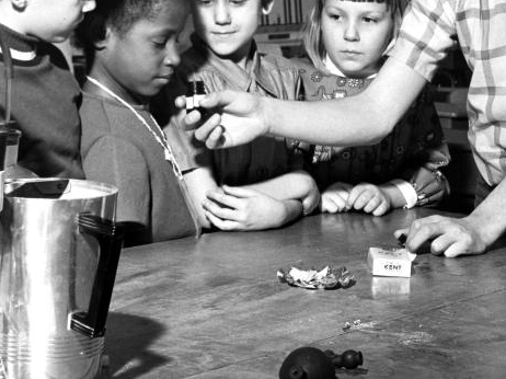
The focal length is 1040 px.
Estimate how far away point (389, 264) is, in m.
1.71
